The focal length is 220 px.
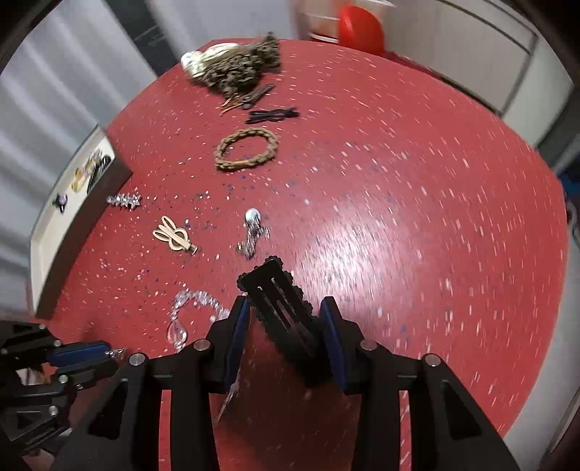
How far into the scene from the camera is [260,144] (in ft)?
0.62

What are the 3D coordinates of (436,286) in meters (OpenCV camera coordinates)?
(0.107, 0.028, 0.129)

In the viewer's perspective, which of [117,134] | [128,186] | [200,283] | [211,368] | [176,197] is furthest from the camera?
[117,134]

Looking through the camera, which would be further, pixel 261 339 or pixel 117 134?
pixel 117 134

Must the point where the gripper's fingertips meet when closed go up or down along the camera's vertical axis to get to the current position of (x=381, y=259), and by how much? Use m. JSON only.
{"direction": "up", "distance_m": 0.027}

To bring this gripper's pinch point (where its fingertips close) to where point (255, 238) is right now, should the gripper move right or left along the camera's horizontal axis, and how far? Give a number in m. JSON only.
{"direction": "left", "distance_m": 0.022}

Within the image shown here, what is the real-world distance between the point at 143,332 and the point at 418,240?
0.23 m

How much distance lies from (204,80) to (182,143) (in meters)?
0.11

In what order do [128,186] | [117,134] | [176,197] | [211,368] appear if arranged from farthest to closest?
[117,134] > [128,186] > [176,197] > [211,368]

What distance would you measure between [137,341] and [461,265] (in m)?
0.27

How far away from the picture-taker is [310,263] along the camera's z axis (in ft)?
0.49

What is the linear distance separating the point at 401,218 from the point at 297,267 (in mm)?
85

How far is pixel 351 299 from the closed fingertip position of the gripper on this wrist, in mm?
44

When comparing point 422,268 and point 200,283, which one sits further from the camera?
point 200,283

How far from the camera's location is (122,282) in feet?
0.57

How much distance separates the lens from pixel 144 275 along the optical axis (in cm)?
17.1

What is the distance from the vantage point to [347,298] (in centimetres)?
13.9

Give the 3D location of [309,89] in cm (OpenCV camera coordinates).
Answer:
(2.8, -18.1, 20.8)

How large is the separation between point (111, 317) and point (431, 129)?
0.38 m

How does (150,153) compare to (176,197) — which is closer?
(176,197)

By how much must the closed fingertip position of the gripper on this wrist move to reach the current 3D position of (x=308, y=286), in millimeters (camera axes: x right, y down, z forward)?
(15, -10, 17)

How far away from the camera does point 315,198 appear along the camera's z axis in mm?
164

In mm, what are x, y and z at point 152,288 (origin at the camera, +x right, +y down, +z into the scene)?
(-113, 36, 166)

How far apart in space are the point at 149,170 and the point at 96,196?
0.08 m

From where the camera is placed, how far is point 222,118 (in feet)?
0.70

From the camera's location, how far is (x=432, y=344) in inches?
4.63

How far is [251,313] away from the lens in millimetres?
146
